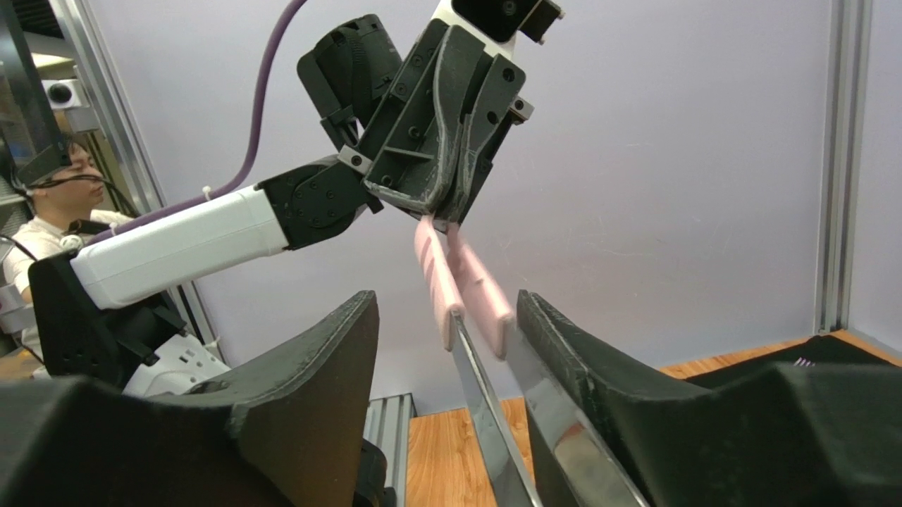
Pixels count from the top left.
Q: what sideways move puts the gripper in line with the tweezers? Answer in a sentence.
A: The arm's lateral step to align the jaws with the tweezers is 2.3 cm to the right.
Q: How far is the tweezers from me, looking through this camera? Answer in a sentence.
A: Seen from the camera, the tweezers lies at a depth of 6.8 cm.
